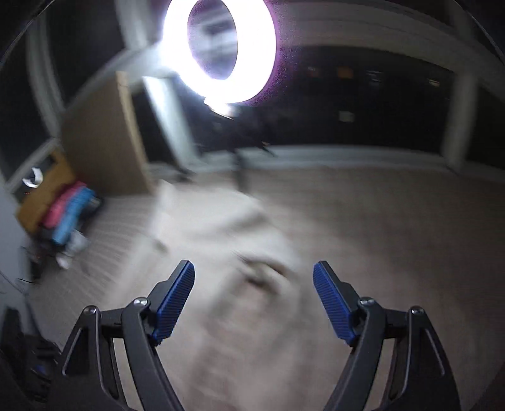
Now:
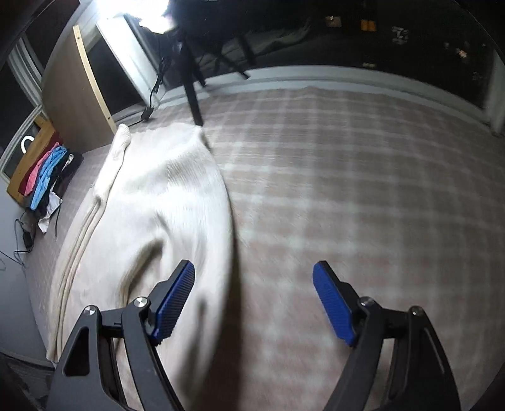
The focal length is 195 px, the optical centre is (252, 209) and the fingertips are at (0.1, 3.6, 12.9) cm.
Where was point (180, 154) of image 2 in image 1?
[244, 216]
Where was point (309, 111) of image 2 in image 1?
[327, 185]
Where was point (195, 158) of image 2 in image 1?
[257, 219]
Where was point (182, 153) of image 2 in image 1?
[246, 215]
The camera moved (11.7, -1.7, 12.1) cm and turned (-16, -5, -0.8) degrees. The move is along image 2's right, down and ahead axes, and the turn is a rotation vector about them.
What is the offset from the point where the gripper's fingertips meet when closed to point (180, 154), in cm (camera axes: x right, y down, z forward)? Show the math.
In image 1: (244, 216)
Lens distortion: too large to triangulate
Depth by eye ≈ 24.7 cm
Right of the camera ≈ -9.9 cm
Down from the camera ≈ -7.5 cm
From the fingertips = (right, down, depth) - fingertips = (-9.9, -7.5, 24.7) - (0.1, 3.6, 12.9) = (-10.0, -11.1, 11.8) cm
Would closing now pinch that exact spot? no
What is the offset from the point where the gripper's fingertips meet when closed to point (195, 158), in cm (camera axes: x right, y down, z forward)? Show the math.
In image 1: (257, 219)
Lens distortion: small
With the camera's turn undone = (257, 219) rotated by (16, 5, 0.8) degrees = (275, 164)
Parallax in x = 275 - 195 = 80 px
Pixels from centre = 275 - 252 = 23 px
Depth = (focal length * move right - pixels from centre * move ahead) / parallax = (195 * 11.7 - 23 * 12.1) / 80 = (2281.5 - 278.3) / 80 = 2003.2 / 80 = 25.0 cm
Right of the camera ≈ -7.7 cm
Down from the camera ≈ -6.9 cm
From the fingertips = (right, down, depth) - fingertips = (-7.7, -6.9, 25.0) - (0.1, 3.6, 12.9) = (-7.8, -10.5, 12.1) cm
Would closing now pinch that exact spot? no
